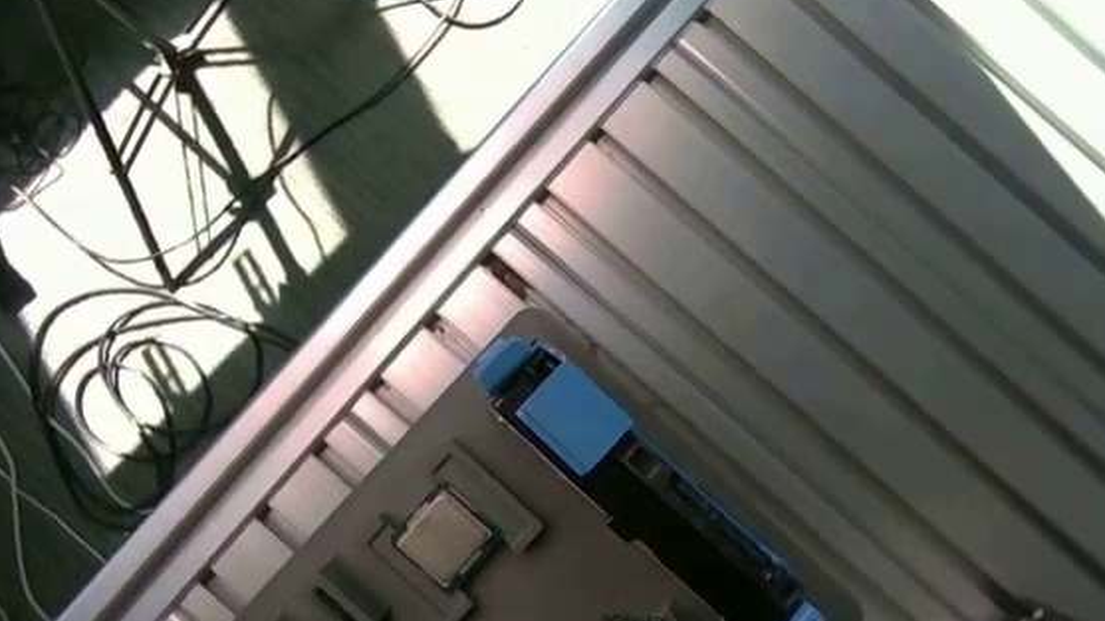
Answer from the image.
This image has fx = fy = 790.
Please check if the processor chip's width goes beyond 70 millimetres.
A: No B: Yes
A
